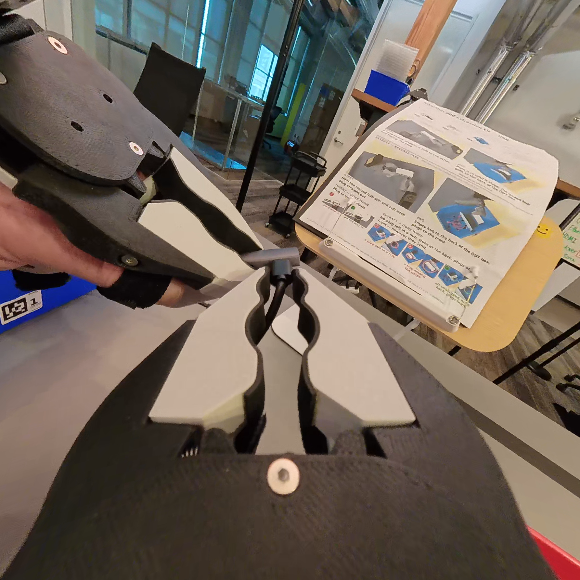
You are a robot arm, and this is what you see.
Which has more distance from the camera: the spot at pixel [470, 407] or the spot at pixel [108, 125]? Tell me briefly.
Looks like the spot at pixel [470, 407].
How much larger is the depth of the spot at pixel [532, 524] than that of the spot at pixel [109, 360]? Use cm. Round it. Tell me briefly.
Roughly 5 cm.
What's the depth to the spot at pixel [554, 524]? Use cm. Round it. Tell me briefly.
37 cm, roughly.
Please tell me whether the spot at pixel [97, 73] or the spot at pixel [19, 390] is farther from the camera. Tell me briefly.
The spot at pixel [19, 390].
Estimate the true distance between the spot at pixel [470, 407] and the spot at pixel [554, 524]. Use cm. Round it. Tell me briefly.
Approximately 17 cm.
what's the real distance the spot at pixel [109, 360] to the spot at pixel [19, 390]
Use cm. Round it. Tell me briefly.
Roughly 8 cm in a straight line.
